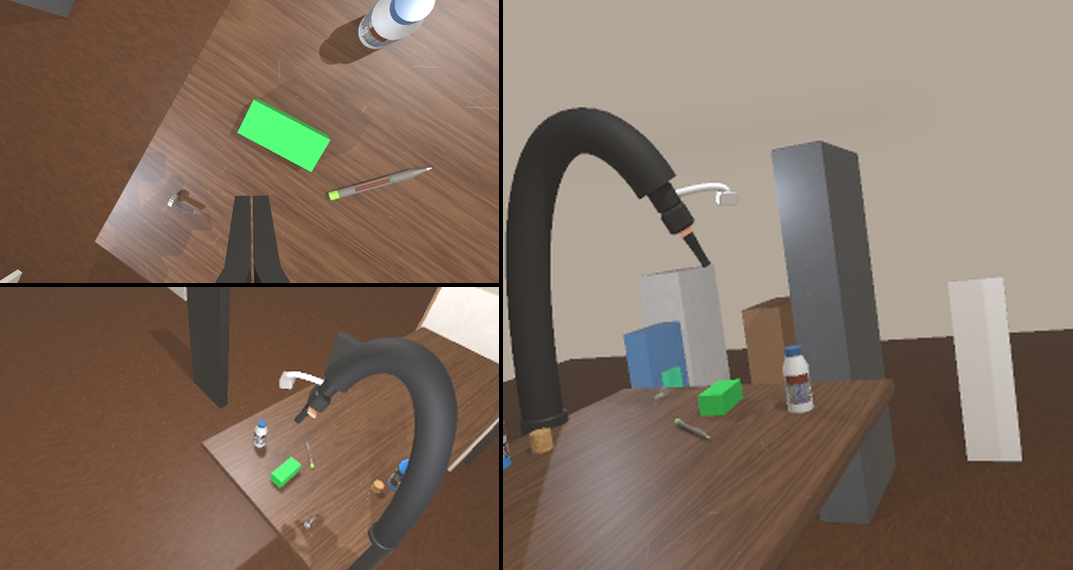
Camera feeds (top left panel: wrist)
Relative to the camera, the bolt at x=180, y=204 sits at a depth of 0.404 m.
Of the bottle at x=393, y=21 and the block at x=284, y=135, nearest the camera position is the bottle.
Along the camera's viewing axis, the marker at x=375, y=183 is 0.349 m out.
